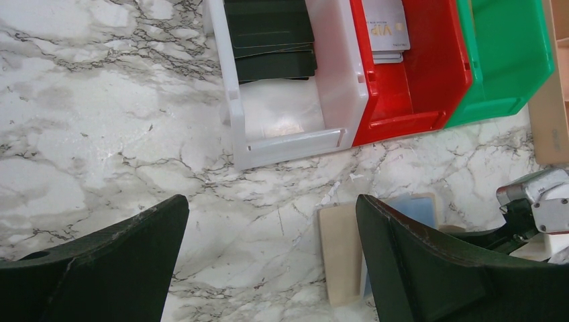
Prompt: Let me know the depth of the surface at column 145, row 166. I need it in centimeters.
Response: 27.1 centimeters

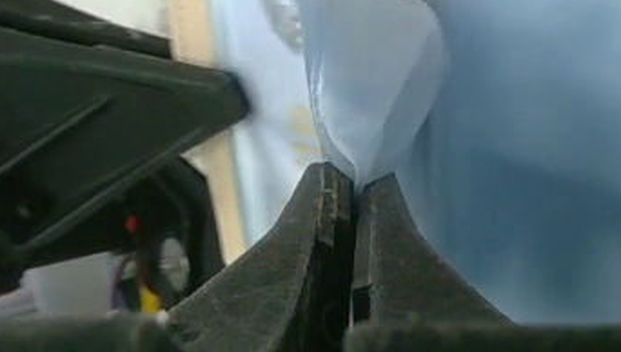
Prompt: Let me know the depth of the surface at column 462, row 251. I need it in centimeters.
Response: 15.5 centimeters

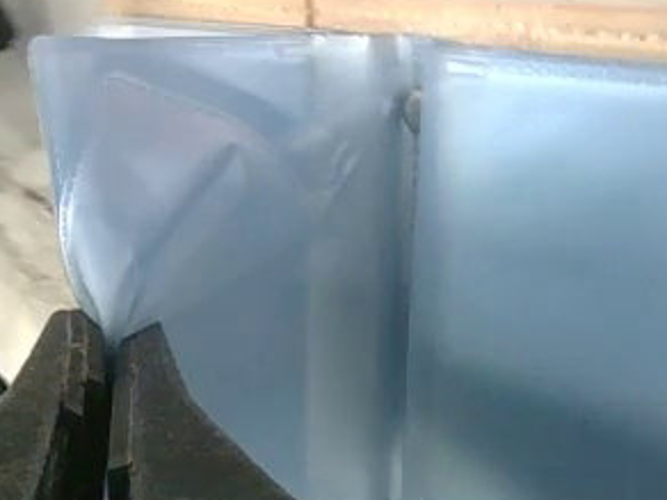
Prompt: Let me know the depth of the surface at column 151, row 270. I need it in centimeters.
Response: 13.0 centimeters

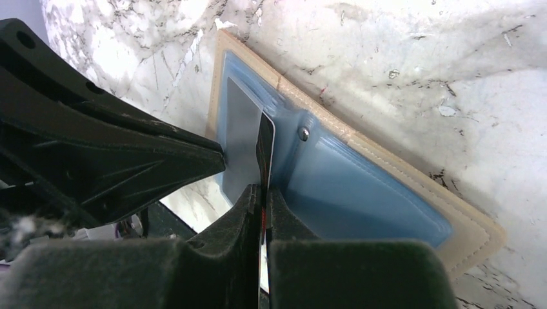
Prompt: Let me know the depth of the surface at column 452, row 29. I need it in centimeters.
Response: 9.1 centimeters

